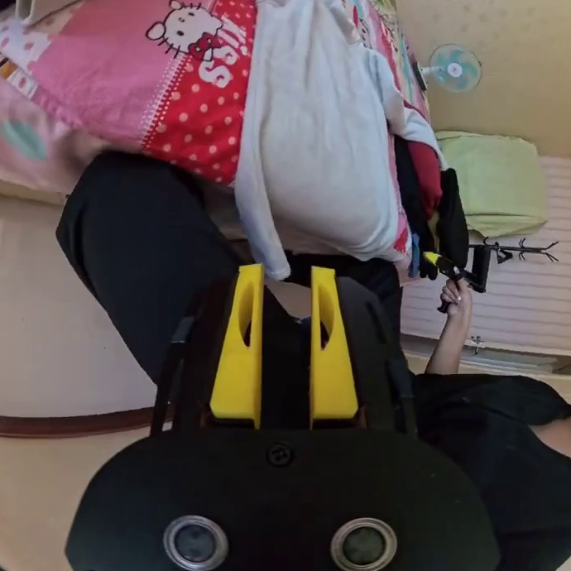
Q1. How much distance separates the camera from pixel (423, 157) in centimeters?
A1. 76 cm

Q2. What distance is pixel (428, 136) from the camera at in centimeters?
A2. 74 cm

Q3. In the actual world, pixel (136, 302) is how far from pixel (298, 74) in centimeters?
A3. 46 cm

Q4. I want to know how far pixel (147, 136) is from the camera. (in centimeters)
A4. 21 cm

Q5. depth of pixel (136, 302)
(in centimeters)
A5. 23 cm

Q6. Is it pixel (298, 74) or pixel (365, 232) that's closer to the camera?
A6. pixel (298, 74)

